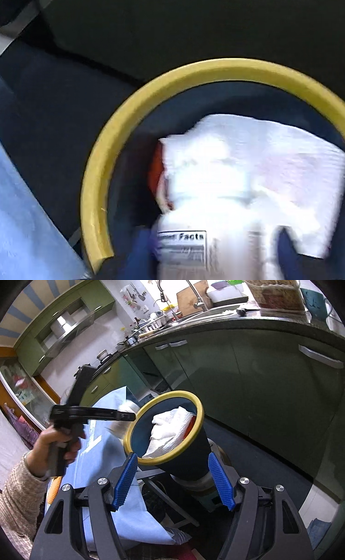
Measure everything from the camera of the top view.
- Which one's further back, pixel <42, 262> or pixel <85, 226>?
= pixel <85, 226>
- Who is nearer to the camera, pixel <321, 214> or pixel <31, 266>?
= pixel <31, 266>
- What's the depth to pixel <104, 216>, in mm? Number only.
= 184
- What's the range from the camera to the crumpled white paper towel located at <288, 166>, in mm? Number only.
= 200
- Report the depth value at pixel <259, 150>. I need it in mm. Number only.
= 214
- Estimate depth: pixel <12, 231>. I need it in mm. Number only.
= 136
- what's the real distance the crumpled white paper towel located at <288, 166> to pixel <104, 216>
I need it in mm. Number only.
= 138
